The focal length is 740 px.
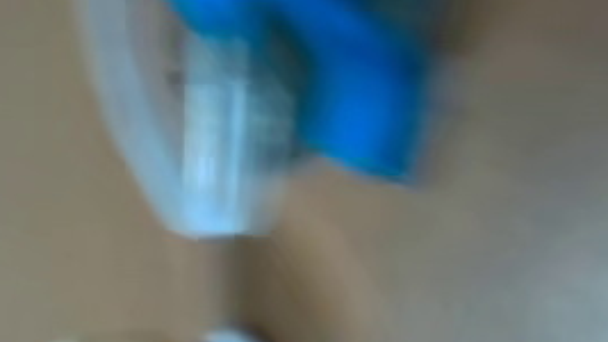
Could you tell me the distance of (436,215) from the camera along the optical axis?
0.773 feet

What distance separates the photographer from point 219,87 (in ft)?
0.555

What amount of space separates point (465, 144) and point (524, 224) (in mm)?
29

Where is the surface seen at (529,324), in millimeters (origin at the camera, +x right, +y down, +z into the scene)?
(63, 43, 207)

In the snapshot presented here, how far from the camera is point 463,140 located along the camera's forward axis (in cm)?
21.3

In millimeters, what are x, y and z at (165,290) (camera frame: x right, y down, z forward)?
(-118, 102, 646)

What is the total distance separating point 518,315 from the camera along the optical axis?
21.1 centimetres

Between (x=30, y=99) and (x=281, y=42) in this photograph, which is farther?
(x=30, y=99)

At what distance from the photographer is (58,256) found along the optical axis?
2.377 feet

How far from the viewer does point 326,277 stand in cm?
32.6

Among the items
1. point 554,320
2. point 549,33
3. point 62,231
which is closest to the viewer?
point 549,33

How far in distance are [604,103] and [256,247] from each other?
26.2 cm

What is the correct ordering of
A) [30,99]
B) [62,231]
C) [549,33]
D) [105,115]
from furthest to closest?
1. [62,231]
2. [105,115]
3. [30,99]
4. [549,33]

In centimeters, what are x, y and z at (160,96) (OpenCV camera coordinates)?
(-5.0, -2.6, 26.1)

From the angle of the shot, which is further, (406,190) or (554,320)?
(406,190)

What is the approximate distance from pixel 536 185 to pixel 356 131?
0.315 ft

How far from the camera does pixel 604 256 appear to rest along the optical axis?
6.87 inches

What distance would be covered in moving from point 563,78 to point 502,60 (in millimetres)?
21

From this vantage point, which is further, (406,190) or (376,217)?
(376,217)

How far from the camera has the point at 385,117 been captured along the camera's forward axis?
107 mm

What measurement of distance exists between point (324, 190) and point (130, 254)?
0.476 meters

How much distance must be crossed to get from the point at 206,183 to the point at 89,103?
48.1cm

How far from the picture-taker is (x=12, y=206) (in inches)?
26.21
